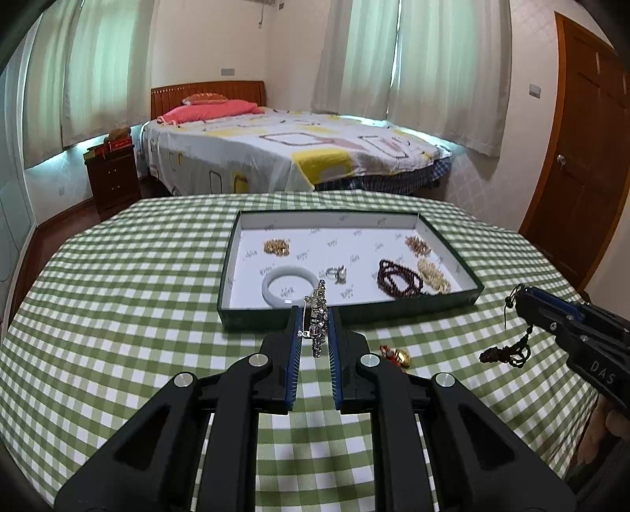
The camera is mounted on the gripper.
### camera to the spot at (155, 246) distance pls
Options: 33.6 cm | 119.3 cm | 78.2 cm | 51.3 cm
33.6 cm

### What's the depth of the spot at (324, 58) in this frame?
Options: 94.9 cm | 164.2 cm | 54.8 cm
164.2 cm

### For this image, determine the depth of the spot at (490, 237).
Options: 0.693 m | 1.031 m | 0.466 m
0.466 m

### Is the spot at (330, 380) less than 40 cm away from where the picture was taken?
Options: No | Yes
Yes

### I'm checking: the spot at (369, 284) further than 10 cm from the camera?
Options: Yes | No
Yes

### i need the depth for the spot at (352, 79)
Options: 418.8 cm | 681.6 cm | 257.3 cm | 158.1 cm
158.1 cm

